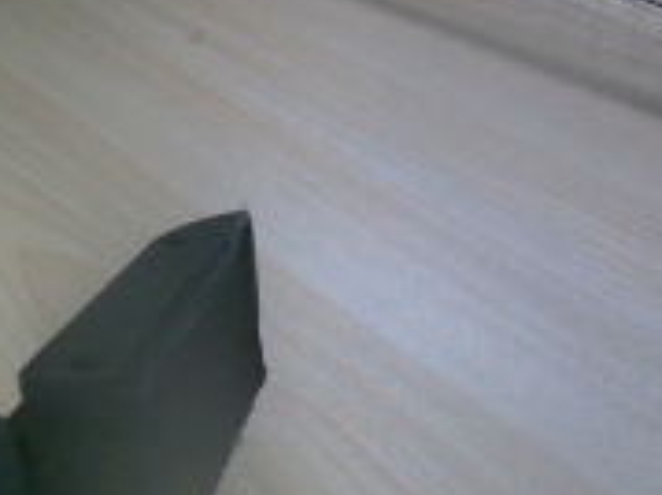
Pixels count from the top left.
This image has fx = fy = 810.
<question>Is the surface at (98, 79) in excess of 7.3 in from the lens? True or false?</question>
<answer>True.</answer>
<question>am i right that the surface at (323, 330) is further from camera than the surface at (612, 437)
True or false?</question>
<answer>True.</answer>
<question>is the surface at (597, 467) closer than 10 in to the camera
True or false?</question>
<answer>True.</answer>
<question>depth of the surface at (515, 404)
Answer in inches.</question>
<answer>6.3 in.</answer>
